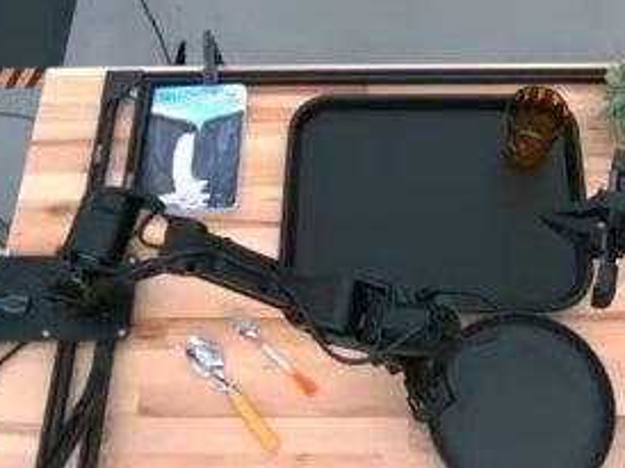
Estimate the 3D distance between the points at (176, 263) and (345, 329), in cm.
19.4
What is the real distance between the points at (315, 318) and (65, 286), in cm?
34.2
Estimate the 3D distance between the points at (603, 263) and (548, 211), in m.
0.094
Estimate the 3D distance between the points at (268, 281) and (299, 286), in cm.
3.8
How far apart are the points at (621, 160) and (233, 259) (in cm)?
44.0
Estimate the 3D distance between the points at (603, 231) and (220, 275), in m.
0.415
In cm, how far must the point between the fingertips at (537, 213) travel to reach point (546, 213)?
1.3
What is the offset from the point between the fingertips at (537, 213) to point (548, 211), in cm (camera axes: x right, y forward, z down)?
1.1, -0.9, -0.3
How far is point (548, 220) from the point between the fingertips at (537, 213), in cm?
1.8
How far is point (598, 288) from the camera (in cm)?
75.8
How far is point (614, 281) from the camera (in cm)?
76.3
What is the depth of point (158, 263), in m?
0.683
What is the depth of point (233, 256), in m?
0.718
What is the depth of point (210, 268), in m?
0.700
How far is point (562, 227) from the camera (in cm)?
82.4
